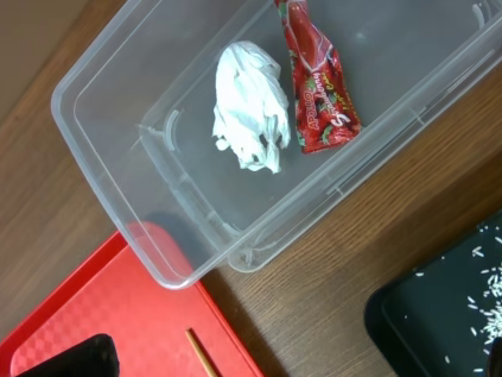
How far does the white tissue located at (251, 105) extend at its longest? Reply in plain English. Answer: The maximum extent of the white tissue located at (251, 105) is roughly 101 millimetres.
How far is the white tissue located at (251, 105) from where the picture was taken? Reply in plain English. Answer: From the viewpoint of this photo, the white tissue located at (251, 105) is 316 millimetres away.
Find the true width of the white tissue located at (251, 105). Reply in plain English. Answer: From the image, the width of the white tissue located at (251, 105) is estimated at 59 millimetres.
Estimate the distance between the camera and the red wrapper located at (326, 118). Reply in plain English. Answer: The red wrapper located at (326, 118) appears at a camera distance of 305 millimetres.
